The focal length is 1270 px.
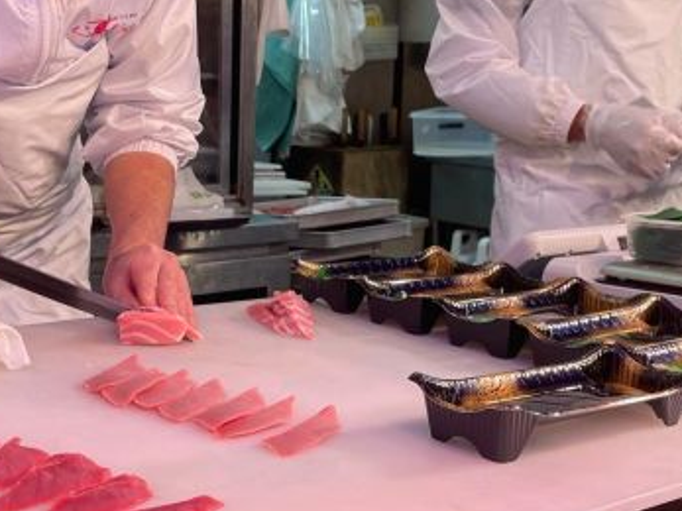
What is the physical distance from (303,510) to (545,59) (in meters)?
2.11

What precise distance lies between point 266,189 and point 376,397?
3292mm

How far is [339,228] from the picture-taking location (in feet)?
14.4

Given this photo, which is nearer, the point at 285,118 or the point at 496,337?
the point at 496,337

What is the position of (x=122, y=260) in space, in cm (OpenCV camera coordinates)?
(-32, 1, 184)

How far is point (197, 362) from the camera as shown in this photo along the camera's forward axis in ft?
5.18

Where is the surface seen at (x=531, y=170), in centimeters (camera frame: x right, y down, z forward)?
(45, -20, 300)

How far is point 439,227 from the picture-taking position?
23.4ft

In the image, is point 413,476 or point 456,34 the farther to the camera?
point 456,34

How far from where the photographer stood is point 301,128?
22.1 feet

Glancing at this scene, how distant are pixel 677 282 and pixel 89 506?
3.47 feet

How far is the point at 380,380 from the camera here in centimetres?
150

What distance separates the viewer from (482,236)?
22.2 feet

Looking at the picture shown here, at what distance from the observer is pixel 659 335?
1.63 m

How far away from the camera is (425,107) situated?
24.6 feet

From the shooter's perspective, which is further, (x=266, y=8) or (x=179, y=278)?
(x=266, y=8)

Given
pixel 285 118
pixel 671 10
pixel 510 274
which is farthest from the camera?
pixel 285 118

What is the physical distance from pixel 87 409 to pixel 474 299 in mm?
595

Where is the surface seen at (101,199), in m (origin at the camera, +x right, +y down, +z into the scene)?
(-0.77, -0.18, 4.03)

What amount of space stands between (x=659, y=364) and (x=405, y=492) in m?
0.42

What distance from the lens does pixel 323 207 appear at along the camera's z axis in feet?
14.4

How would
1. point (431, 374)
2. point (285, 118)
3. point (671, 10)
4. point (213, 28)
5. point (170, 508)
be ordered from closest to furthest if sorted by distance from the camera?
1. point (170, 508)
2. point (431, 374)
3. point (671, 10)
4. point (213, 28)
5. point (285, 118)

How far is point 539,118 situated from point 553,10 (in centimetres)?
32
